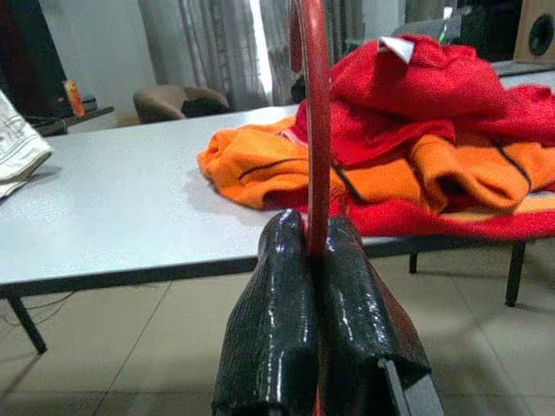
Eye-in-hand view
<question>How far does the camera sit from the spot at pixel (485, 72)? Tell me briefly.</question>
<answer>Somewhere near 12.0 inches.</answer>
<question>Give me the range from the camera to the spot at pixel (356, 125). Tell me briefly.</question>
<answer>Depth: 12.0 inches.</answer>
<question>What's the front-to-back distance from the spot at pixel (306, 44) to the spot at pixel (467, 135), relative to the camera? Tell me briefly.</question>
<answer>9.7 inches farther.</answer>
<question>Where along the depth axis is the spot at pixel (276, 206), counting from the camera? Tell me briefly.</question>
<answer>Somewhere near 12.5 inches.</answer>
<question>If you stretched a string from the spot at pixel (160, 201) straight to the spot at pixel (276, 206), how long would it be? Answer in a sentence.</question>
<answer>That's roughly 5.5 inches.</answer>
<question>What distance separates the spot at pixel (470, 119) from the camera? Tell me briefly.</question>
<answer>Somewhere near 12.1 inches.</answer>
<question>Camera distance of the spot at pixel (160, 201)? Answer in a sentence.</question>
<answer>It's 14.9 inches away.</answer>
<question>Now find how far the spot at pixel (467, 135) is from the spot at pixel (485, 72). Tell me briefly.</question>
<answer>2.2 inches</answer>
